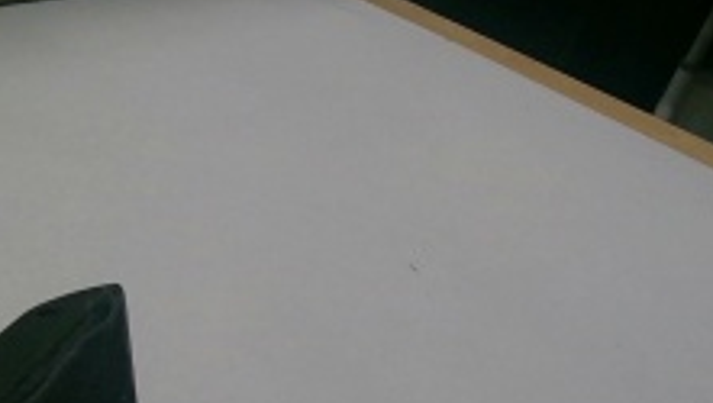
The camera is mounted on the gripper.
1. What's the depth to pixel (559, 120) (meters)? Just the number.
0.411
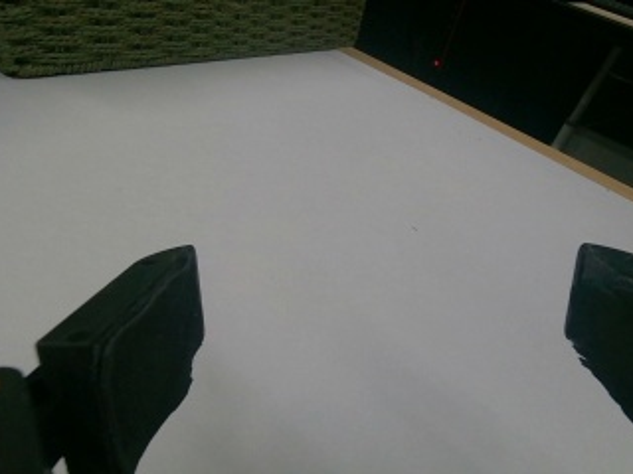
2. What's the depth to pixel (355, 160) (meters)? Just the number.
0.314
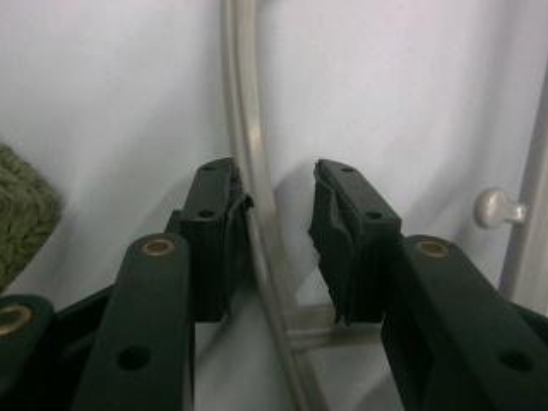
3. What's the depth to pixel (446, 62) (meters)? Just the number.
0.116
